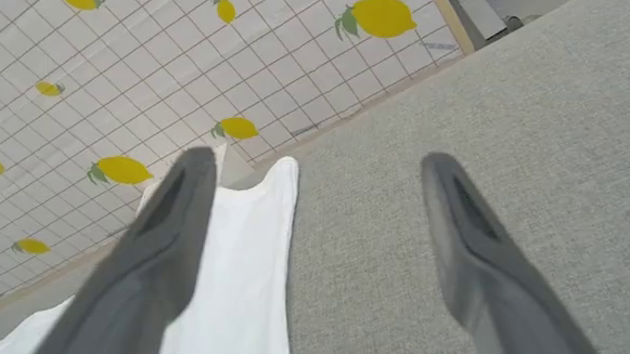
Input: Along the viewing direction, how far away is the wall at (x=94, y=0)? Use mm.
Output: 814 millimetres.
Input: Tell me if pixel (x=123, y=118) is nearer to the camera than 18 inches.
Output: No.
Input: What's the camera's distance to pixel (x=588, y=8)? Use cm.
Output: 33 centimetres.
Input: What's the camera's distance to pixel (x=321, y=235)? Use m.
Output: 0.32 metres.
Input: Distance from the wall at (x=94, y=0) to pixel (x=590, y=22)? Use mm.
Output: 741 millimetres.
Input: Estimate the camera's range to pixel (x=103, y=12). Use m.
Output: 0.83 metres.
